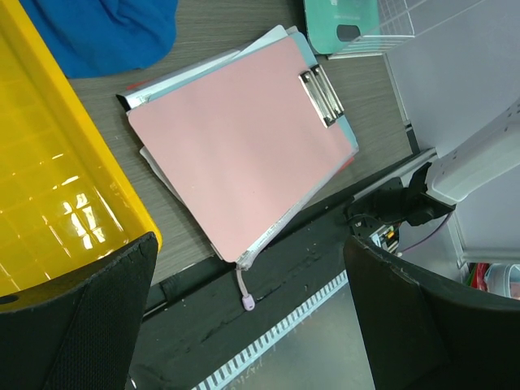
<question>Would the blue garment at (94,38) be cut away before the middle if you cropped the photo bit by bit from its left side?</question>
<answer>Yes.</answer>
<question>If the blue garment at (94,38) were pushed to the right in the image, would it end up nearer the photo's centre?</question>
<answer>Yes.</answer>
